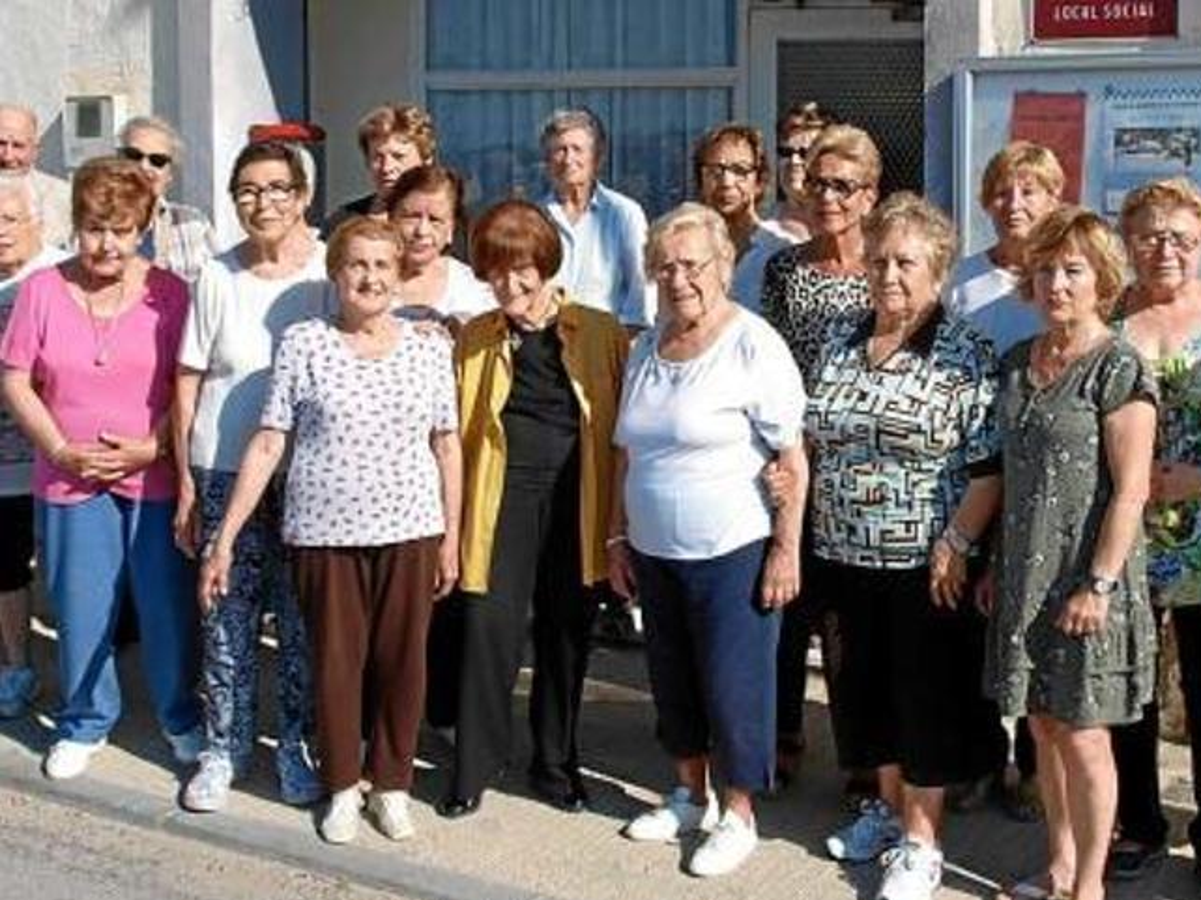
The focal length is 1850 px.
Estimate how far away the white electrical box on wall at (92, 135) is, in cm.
744.5
